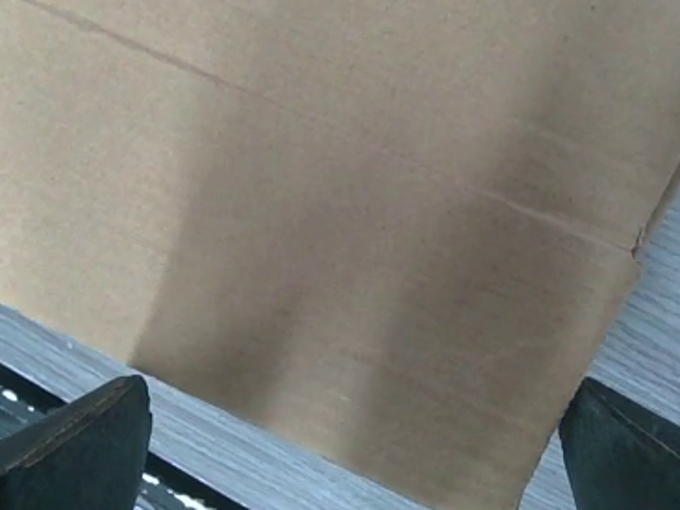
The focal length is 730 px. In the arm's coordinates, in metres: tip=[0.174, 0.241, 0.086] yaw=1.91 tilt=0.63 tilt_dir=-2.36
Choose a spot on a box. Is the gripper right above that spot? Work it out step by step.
Box: pixel (327, 132)
Going straight down, the gripper lands at: (346, 386)
Offset right in the picture ~ 0.000 m
Offset up in the picture ~ 0.052 m
Picture right, in the arm's axes = (cos(yaw), sin(yaw)) = (cos(1.91), sin(1.91)) = (-0.333, 0.943)
Picture up, in the arm's axes = (-sin(yaw), cos(yaw)) = (-0.943, -0.333)
Move = offset right * picture right + offset up * picture up = 0.000 * (-0.333, 0.943) + 0.052 * (-0.943, -0.333) = (-0.049, -0.017) m
Target = tip + move = (0.174, 0.241) + (-0.049, -0.017) = (0.125, 0.224) m
Length of the move = sqrt((-0.049)**2 + (-0.017)**2) = 0.052 m
Lined up (within 0.02 m)? 0.052 >= 0.02, so no
